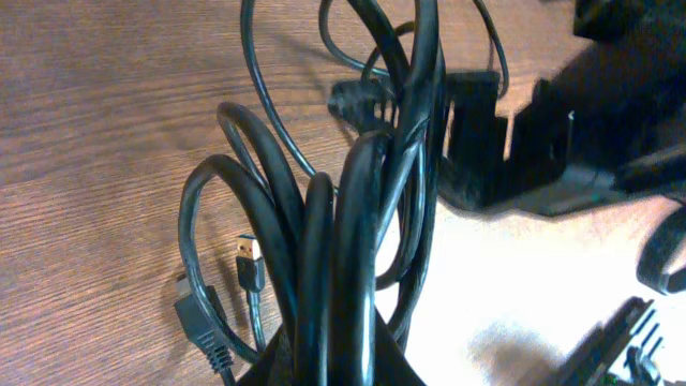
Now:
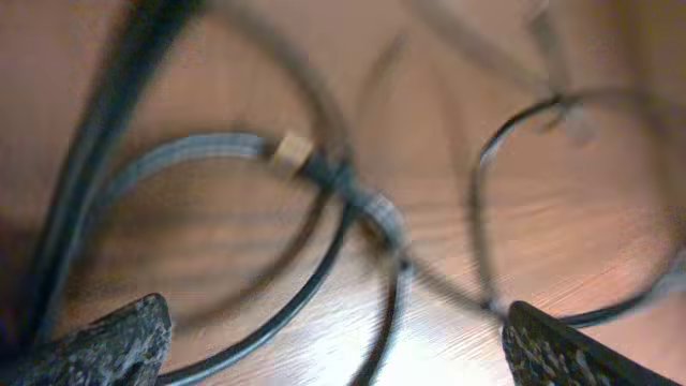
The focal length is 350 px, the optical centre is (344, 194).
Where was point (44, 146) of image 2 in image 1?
[204, 50]
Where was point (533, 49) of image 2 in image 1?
out of view
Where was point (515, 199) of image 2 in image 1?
hidden
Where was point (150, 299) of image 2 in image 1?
on the gripper
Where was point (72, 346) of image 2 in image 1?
on the gripper
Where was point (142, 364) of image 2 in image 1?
on the gripper
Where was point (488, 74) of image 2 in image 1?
out of view
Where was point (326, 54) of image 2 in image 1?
out of view
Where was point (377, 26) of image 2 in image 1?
out of view
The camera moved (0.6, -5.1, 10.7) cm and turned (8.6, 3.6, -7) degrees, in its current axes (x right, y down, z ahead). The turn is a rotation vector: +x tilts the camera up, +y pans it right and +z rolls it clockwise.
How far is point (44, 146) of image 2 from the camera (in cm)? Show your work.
Same point in image 1: (204, 50)
Lens distortion: small
Corrected for the turn = (204, 50) rotated by (-8.6, -3.6, 7) degrees = (201, 89)
Shift in x = 201 − 44 = 157 px
Pixels from centre = 201 − 344 = -143 px
Depth = (focal length × move right − pixels from centre × move ahead) ÷ shift = (350 × 0.6 − (-143) × 10.7) ÷ 157 = (210 − (-1530.1)) ÷ 157 = 1740.1 ÷ 157 = 11.1 cm
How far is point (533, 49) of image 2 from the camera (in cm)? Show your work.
Same point in image 1: out of view, so can't triangulate
Estimated depth ≈ 34.1 cm
